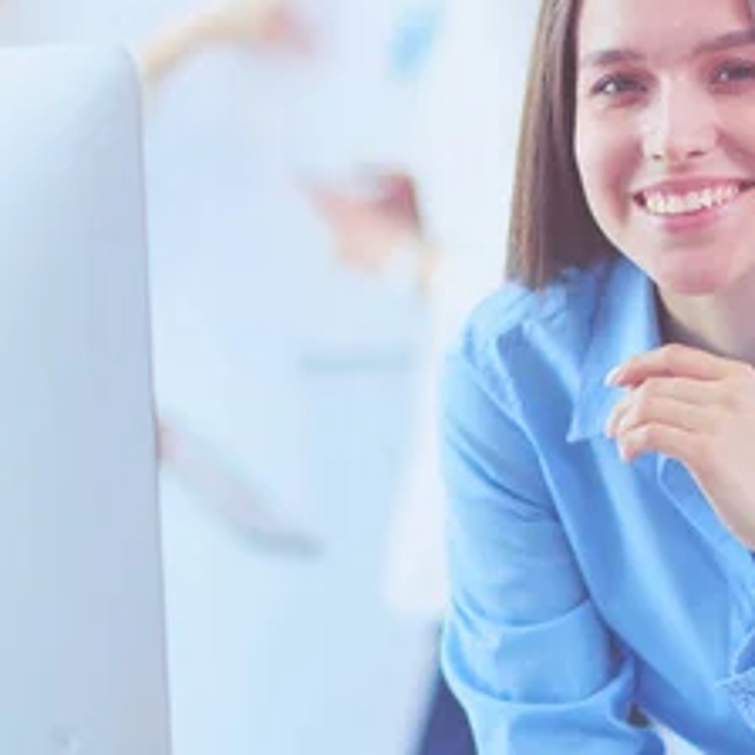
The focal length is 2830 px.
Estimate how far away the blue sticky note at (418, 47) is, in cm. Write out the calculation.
Opposite edges: (423, 9), (400, 76)
Actual size ≈ 9.1 cm
Size in pixels = √((423 - 400)² + (76 - 9)²) = 71 px
Distance = focal length · actual size / size in pixels = 2830 · 9.1 / 71 = 362.7 cm
